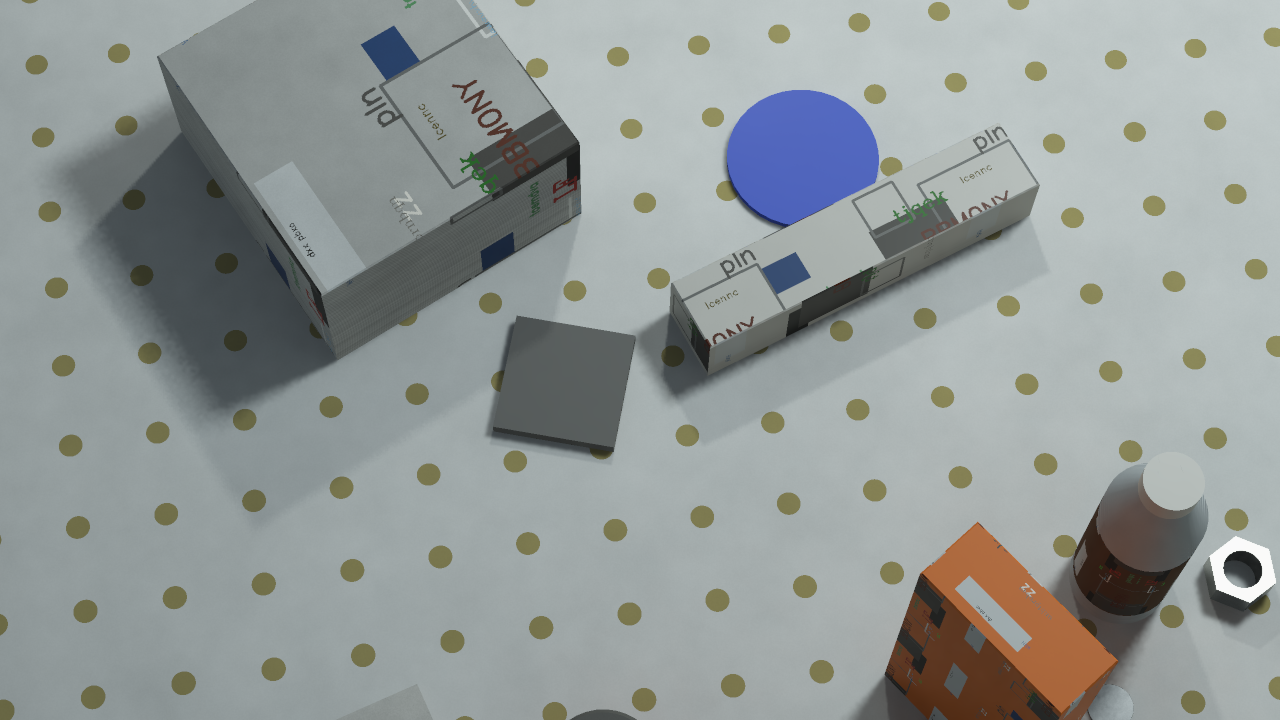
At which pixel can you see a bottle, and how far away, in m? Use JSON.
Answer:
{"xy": [1140, 538], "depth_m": 1.303}

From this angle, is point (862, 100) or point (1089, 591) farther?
point (862, 100)

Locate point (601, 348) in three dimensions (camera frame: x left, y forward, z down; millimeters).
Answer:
(21, 1458, -6)

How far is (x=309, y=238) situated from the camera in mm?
1391

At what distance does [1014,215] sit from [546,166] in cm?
27.0

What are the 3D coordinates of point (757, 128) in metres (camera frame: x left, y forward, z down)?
(-0.067, 1.514, -0.132)

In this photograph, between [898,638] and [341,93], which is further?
[341,93]

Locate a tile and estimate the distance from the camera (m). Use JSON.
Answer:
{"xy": [564, 383], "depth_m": 1.450}

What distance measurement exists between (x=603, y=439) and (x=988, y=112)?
300 millimetres

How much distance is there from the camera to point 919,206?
145.6 cm

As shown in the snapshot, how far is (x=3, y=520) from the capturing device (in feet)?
4.675

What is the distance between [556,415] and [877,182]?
0.717 feet

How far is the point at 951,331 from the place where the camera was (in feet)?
4.828

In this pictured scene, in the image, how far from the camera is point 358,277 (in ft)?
4.552

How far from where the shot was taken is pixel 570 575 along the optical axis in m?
1.416

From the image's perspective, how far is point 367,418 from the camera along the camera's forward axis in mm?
1449

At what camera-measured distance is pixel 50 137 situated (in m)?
1.512

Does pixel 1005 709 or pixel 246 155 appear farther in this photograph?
pixel 246 155

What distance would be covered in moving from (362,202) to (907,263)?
0.992 ft
